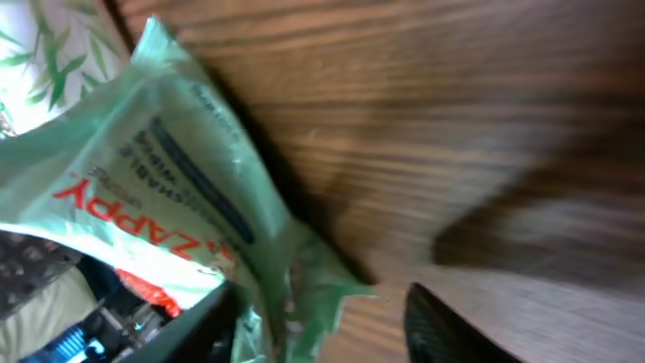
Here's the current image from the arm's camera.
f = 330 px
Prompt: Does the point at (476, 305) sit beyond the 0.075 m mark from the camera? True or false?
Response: true

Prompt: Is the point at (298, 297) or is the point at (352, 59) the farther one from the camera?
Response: point at (298, 297)

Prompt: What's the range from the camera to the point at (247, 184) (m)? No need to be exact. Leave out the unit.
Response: 0.11

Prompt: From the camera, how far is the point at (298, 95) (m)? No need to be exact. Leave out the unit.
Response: 0.09

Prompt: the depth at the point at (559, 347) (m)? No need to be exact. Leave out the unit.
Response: 0.09

